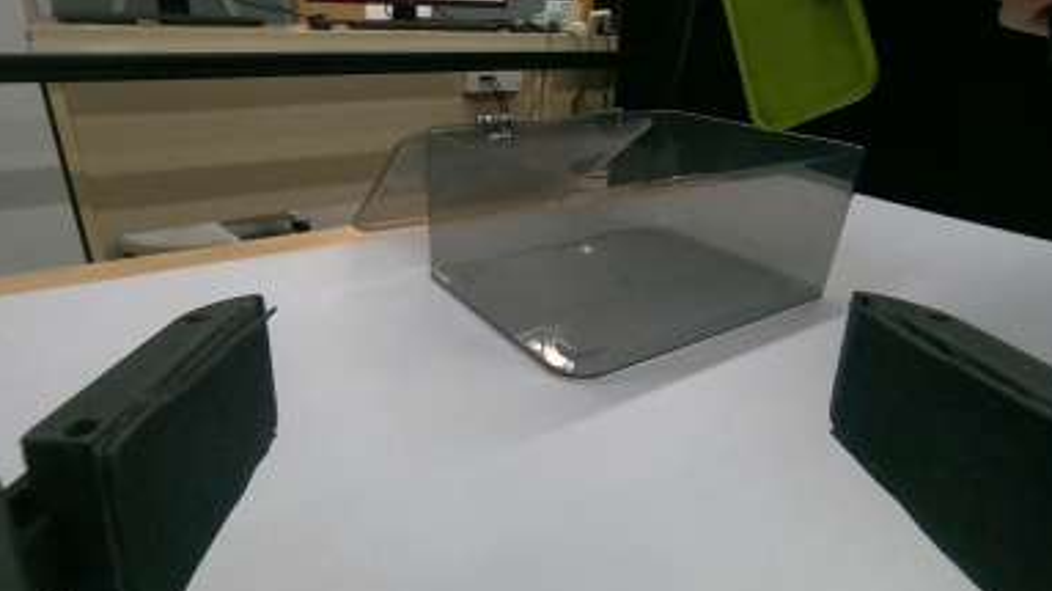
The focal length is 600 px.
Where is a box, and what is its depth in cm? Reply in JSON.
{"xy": [646, 268], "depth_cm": 28.7}
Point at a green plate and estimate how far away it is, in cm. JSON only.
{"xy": [795, 34], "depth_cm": 36.9}
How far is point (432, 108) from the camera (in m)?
1.605
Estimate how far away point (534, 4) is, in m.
2.583
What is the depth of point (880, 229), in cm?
53.6
